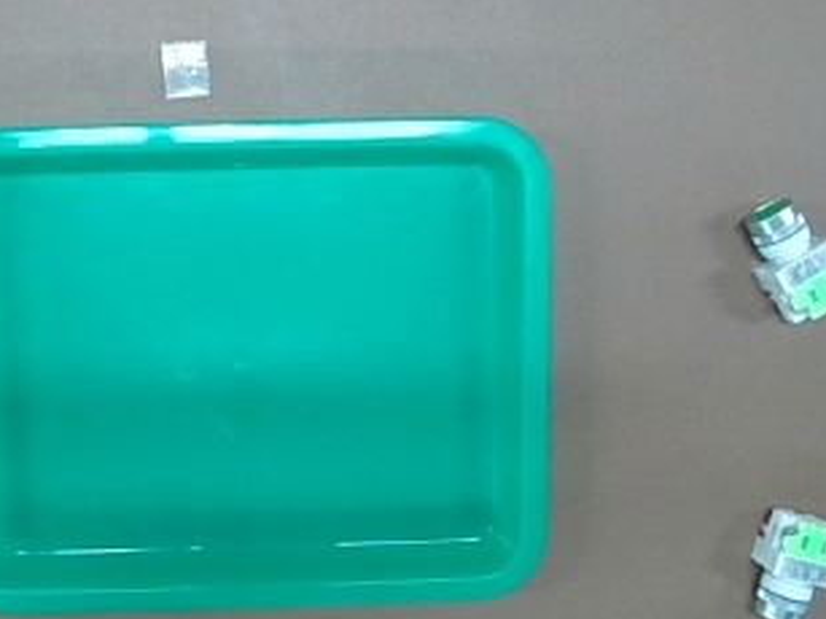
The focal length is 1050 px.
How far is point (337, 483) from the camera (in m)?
0.600
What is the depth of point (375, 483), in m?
0.601
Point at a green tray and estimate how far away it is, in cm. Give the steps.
Position in the image: (243, 364)
Edge pixels: (232, 126), (245, 608)
Apparent size = sqrt((245 - 232)^2 + (608 - 126)^2) = 482 px
Physical size ≈ 26.6 cm
Distance from the camera = focal length * physical size / apparent size = 1050 * 26.6 / 482 = 57.9 cm
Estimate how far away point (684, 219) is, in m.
0.582
